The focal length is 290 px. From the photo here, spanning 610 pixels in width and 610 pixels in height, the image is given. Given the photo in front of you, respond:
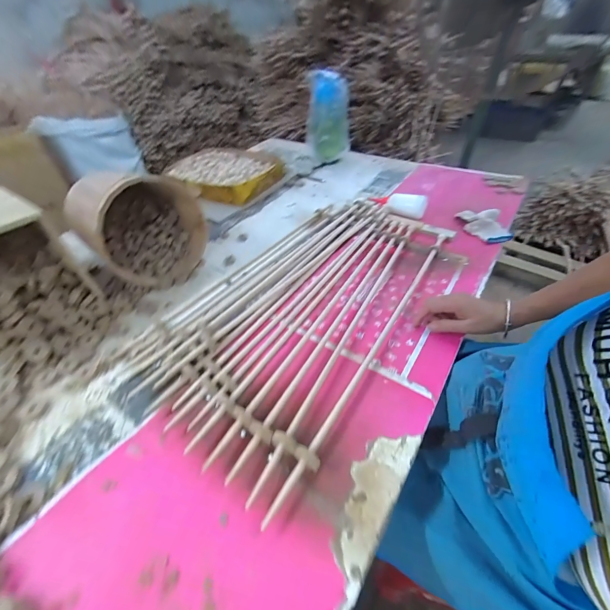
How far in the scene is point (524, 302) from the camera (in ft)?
1.488

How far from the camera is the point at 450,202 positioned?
2.898 ft

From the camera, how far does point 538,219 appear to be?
151.3 cm

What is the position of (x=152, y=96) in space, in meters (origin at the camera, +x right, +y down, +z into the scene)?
(-1.059, -1.446, 2.028)

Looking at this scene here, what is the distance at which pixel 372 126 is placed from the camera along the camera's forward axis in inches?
55.73

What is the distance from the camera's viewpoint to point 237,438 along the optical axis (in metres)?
0.417

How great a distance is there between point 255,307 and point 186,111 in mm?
2324

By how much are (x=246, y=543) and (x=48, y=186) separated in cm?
250.4

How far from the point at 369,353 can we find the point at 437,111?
1.986m

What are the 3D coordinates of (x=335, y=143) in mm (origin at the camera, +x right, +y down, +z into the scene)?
(116, -608, 1099)

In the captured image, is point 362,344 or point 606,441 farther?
point 362,344

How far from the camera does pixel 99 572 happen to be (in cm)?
32.0

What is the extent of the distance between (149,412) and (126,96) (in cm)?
234.8

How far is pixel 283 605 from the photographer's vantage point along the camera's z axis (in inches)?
11.58

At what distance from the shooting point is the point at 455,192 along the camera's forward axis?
2.969 ft

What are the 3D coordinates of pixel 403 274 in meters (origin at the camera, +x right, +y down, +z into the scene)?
(0.220, -0.068, 0.652)

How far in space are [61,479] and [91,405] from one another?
0.365 ft

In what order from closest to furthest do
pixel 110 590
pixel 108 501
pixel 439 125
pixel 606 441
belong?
pixel 606 441, pixel 110 590, pixel 108 501, pixel 439 125

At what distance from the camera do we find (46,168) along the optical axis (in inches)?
71.86

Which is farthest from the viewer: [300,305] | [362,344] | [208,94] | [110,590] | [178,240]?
[208,94]

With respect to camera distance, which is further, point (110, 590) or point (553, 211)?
point (553, 211)

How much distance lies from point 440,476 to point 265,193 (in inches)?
34.59

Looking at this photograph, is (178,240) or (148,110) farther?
(148,110)
